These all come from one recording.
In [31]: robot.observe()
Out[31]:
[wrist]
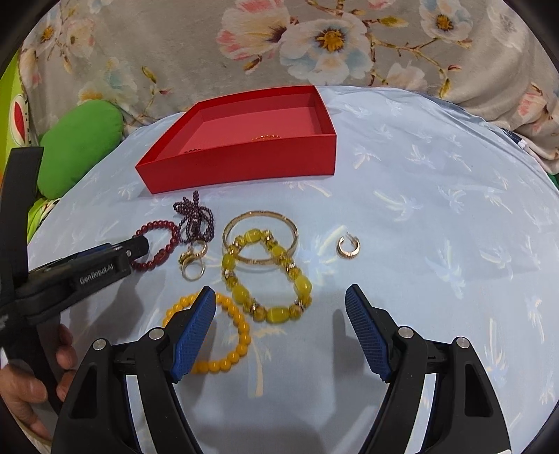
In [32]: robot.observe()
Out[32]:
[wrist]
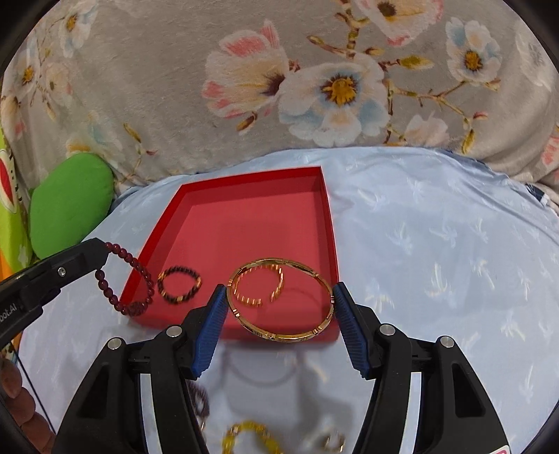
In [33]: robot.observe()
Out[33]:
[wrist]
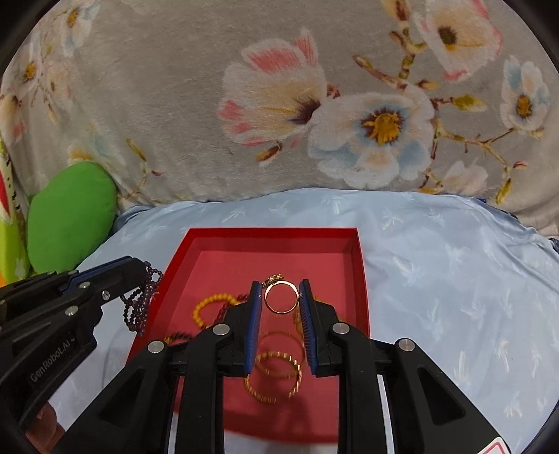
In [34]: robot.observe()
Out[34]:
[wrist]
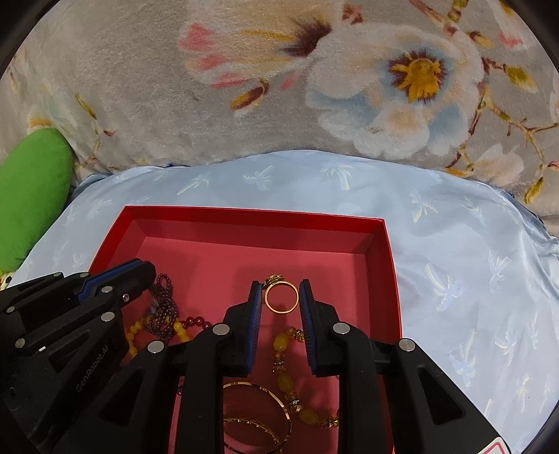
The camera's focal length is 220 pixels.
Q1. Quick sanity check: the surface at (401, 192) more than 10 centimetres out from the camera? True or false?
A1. true

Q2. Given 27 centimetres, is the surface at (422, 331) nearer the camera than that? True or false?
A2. true

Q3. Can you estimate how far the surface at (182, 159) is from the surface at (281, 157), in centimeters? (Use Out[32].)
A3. around 25.2 centimetres

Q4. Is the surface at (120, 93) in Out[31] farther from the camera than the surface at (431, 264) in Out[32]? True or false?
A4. true

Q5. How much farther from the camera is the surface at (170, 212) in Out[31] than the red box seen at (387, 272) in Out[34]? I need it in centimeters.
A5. 8.3 centimetres

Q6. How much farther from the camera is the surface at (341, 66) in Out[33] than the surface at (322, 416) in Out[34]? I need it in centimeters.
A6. 10.7 centimetres

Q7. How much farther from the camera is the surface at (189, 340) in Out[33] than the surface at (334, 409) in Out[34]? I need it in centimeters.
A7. 11.3 centimetres

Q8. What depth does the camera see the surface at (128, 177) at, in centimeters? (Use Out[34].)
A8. around 28.3 centimetres

